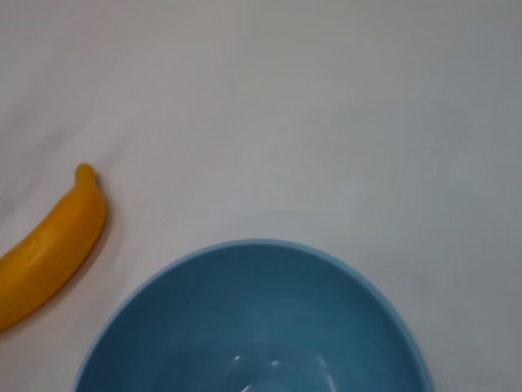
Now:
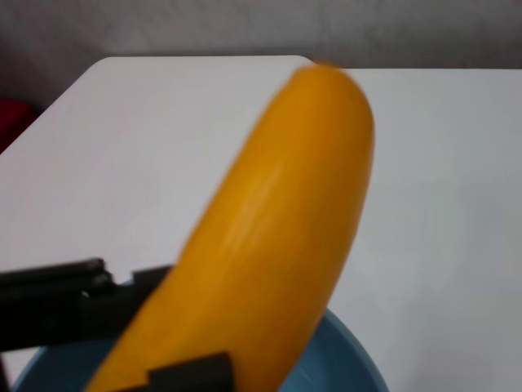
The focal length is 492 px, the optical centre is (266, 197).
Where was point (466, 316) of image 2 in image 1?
[348, 185]
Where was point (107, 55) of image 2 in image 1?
out of view
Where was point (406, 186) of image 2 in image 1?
[307, 67]
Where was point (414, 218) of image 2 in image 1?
[311, 97]
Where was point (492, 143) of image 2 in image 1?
[392, 21]
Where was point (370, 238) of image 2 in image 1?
[268, 118]
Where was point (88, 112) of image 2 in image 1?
out of view
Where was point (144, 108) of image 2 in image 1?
out of view
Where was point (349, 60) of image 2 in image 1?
out of view
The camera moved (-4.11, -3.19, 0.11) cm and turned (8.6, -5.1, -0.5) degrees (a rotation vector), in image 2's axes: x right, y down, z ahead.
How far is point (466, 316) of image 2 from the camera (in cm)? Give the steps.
Match in image 1: (348, 185)
Lens distortion: small
With the camera's turn undone = (348, 185) rotated by (-8.6, 5.1, 0.5) degrees = (395, 261)
Disparity in x = 395 - 466 = -71 px
Pixels from centre = 395 - 266 = 129 px
Depth = (focal length × move right - pixels from centre × move ahead) / disparity = (492 × (-4.11) - 129 × 0.11) / (-71) = (-2022.12 - 14.19) / (-71) = -2036.31 / (-71) = 28.7 cm
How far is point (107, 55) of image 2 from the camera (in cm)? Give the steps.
Match in image 1: out of view, so can't triangulate
Depth ≈ 66.1 cm
